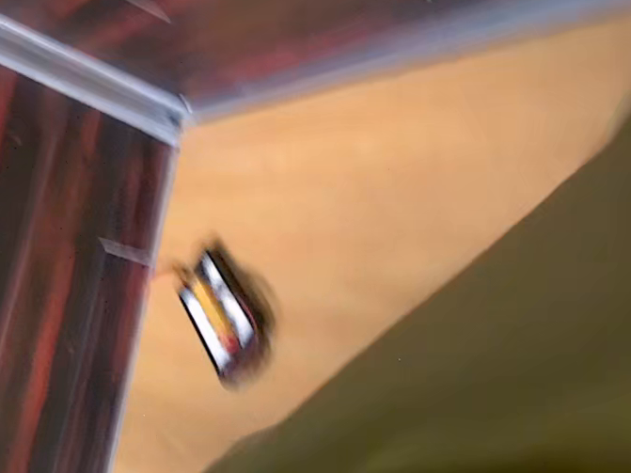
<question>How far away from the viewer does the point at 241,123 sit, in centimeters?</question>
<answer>75.1 centimeters</answer>
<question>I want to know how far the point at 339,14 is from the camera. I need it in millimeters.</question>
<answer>588 millimeters</answer>
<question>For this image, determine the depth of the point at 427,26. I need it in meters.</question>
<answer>0.591 meters</answer>
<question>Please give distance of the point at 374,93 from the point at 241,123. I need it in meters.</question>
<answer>0.195 meters</answer>
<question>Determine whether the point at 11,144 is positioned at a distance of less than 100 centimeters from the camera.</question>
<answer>yes</answer>
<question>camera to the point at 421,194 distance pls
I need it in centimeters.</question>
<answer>55.3 centimeters</answer>
